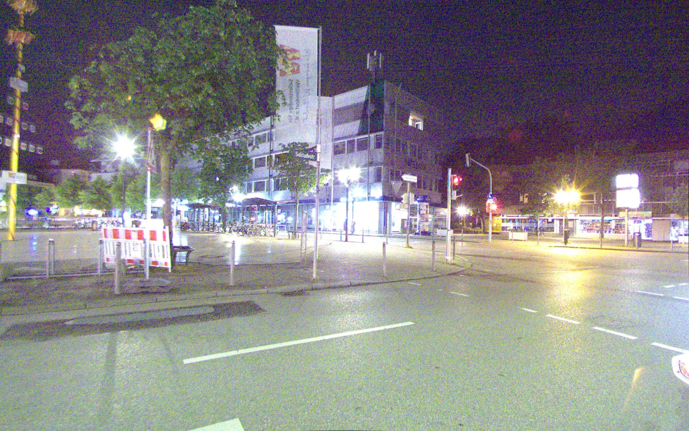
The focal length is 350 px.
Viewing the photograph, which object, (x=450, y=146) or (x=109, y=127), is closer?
(x=109, y=127)

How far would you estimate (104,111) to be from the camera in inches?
323

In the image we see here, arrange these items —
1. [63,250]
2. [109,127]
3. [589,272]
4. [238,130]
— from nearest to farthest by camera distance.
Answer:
[109,127], [238,130], [589,272], [63,250]

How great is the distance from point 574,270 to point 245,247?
12283 mm

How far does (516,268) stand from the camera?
11286mm

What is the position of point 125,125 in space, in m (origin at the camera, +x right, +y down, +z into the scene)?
(-5.50, -2.20, 8.78)

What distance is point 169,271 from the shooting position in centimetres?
857

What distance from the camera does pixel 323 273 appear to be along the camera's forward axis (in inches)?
359

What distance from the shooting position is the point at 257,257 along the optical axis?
38.6ft

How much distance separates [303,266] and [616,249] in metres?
19.9

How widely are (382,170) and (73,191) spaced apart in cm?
5948

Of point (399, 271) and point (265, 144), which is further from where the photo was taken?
point (265, 144)

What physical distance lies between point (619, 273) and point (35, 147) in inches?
1090

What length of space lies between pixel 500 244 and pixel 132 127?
2152 cm

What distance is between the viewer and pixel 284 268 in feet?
31.7

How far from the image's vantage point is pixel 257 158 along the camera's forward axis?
2186 inches

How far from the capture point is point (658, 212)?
42.7 m

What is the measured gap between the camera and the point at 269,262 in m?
10.8

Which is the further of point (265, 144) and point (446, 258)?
point (265, 144)

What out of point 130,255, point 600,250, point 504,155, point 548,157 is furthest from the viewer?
point 504,155

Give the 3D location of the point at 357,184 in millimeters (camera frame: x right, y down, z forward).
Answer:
(1233, -3718, 40101)

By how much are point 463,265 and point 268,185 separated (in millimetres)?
44303

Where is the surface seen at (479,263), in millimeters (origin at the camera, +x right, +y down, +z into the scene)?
(4802, 1571, 12824)
